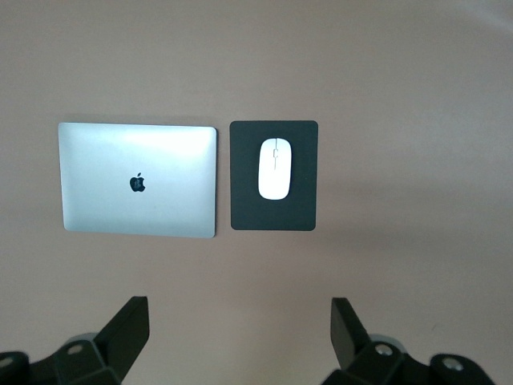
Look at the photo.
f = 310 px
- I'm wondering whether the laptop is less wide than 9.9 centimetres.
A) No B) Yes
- A
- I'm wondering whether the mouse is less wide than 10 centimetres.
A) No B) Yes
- B
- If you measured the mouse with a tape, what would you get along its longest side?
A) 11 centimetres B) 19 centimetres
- A
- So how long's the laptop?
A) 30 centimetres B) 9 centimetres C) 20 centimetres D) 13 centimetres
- A
